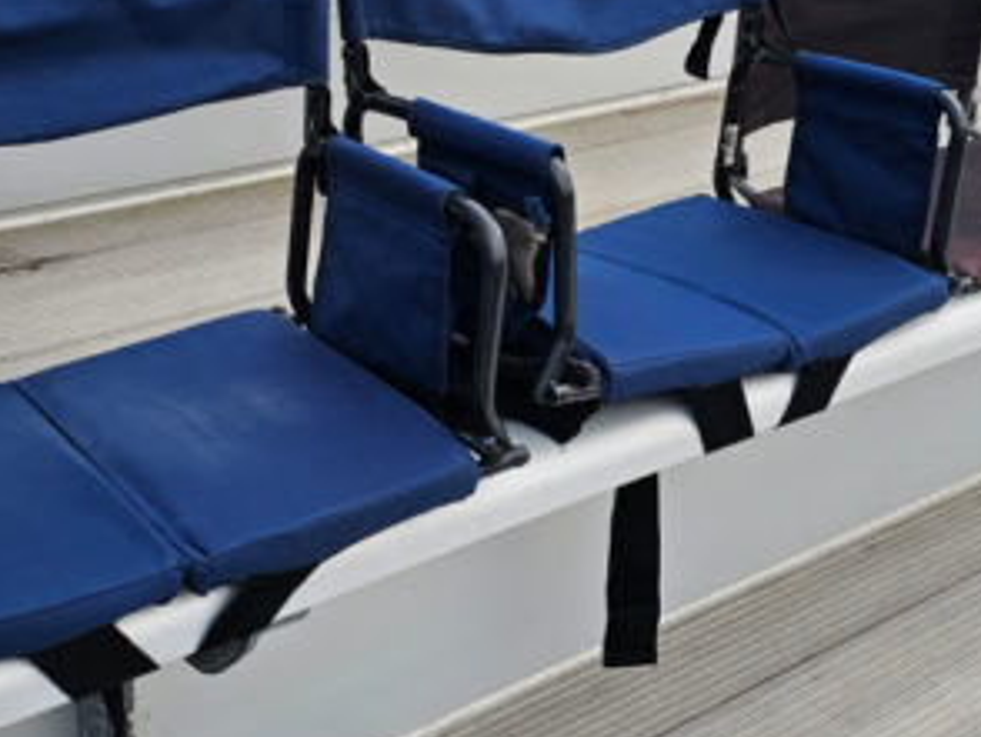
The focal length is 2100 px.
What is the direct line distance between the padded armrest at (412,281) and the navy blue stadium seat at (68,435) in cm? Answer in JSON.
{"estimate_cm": 24}
